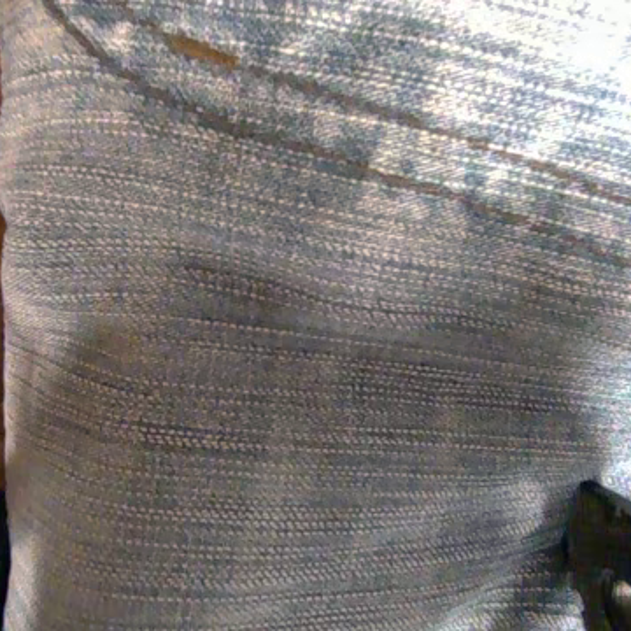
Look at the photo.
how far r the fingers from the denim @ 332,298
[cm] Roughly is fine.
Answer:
About 5 cm
